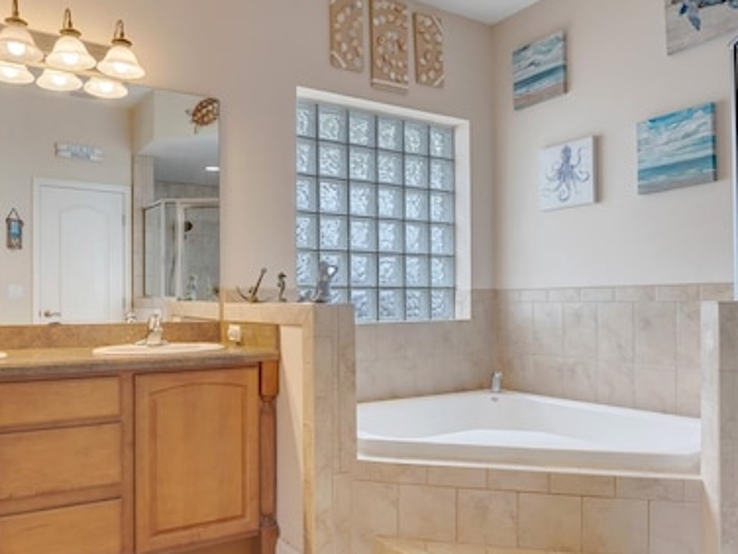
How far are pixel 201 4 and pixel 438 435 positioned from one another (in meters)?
2.38

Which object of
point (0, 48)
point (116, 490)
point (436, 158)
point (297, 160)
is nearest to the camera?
point (116, 490)

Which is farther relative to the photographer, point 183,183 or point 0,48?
point 183,183

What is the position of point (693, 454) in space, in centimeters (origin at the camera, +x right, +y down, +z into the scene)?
(106, 59, 211)

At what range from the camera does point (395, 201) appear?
11.9 feet

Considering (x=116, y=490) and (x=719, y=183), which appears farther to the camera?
(x=719, y=183)

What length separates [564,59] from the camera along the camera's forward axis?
3453 mm

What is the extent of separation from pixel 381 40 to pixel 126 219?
5.49 feet

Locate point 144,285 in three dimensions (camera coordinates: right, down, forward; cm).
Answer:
(-97, 4, 258)

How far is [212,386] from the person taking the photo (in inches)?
85.1

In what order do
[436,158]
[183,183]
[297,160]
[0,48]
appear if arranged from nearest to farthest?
[0,48] < [183,183] < [297,160] < [436,158]

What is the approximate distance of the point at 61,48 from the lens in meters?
2.35

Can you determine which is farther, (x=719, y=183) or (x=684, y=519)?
(x=719, y=183)

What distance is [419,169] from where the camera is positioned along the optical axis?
3.72 m

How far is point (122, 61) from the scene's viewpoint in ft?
8.19

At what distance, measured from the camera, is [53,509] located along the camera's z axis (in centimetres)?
180

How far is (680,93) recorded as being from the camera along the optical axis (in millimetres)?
2967

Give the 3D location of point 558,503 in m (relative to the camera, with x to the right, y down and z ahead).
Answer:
(0.63, 0.76, 2.09)

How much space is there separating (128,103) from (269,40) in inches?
31.0

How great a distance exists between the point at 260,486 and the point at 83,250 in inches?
46.9

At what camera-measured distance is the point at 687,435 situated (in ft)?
8.60

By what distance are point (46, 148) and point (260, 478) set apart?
5.11 ft

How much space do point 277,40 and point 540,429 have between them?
2.36 metres
